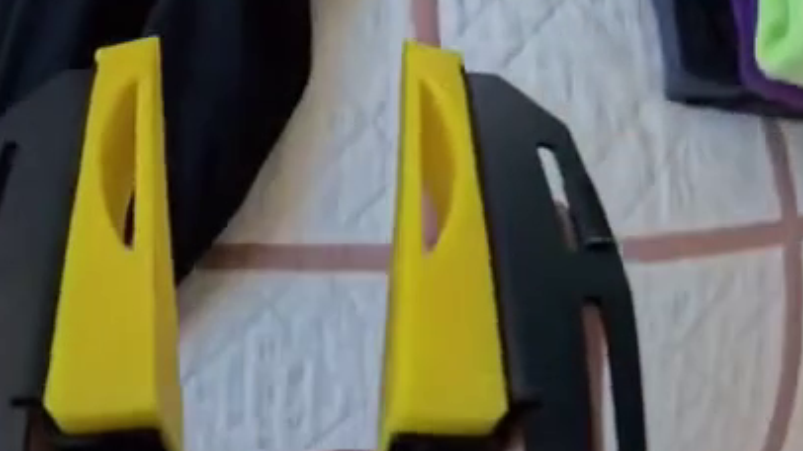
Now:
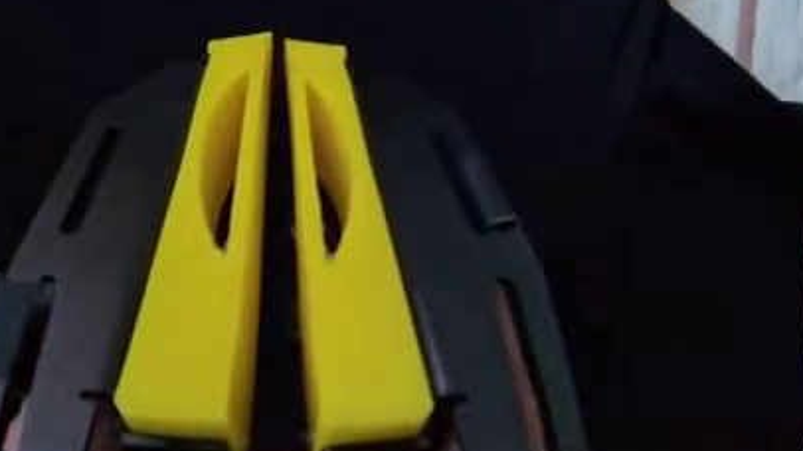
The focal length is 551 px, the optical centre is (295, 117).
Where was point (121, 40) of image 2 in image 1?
out of view
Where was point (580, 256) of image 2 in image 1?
[264, 4]
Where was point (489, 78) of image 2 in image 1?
out of view
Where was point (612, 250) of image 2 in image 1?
out of view
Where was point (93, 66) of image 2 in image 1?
out of view
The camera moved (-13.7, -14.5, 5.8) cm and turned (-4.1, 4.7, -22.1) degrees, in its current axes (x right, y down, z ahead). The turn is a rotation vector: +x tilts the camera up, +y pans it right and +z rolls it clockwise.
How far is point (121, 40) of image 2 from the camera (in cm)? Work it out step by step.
Same point in image 1: out of view, so can't triangulate
Depth by eye ~ 24.4 cm
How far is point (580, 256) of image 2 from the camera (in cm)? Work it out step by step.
Same point in image 1: (264, 4)
Lens distortion: too large to triangulate
Depth by eye ~ 22.0 cm
